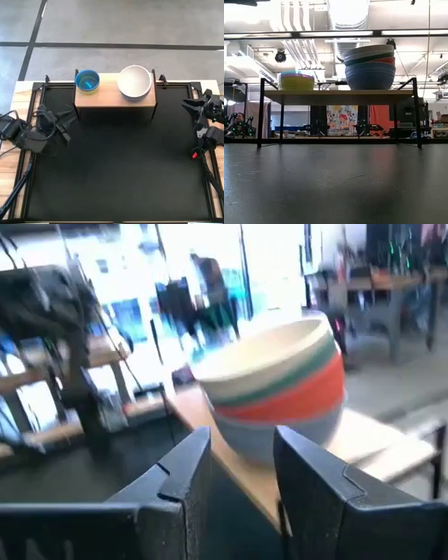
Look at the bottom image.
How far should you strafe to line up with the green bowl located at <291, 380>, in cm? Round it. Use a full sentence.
To line the gripper up with the green bowl located at <291, 380>, it needs to move 5 centimetres to the right.
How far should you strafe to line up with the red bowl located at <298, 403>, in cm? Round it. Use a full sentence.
To line the gripper up with the red bowl located at <298, 403>, it needs to move 6 centimetres to the right.
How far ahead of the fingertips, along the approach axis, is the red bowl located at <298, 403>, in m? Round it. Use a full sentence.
Ignoring sideways offset, the red bowl located at <298, 403> is ahead of the fingertips along the tool axis by 0.15 metres.
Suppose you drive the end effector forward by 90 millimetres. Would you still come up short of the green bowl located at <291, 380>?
Yep
